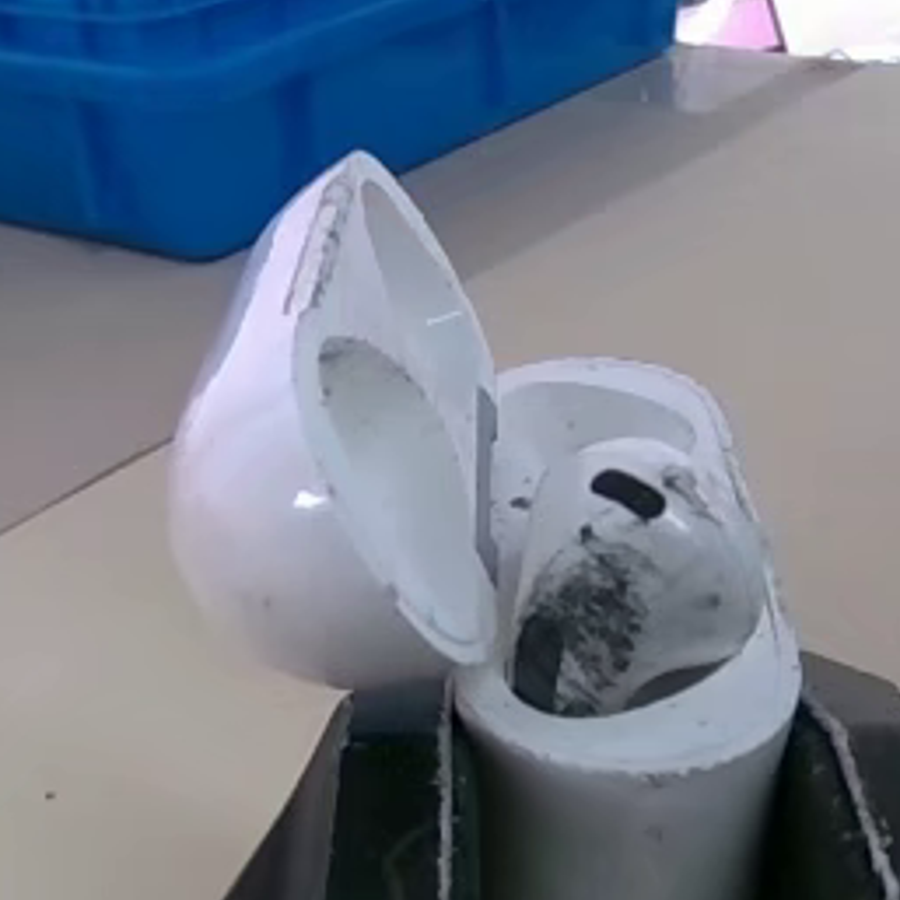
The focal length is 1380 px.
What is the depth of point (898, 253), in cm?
40.3
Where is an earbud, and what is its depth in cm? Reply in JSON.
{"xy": [646, 555], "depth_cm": 7.5}
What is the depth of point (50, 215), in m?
0.429
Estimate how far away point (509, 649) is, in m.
0.078
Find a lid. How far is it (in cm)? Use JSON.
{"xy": [334, 446], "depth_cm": 7.2}
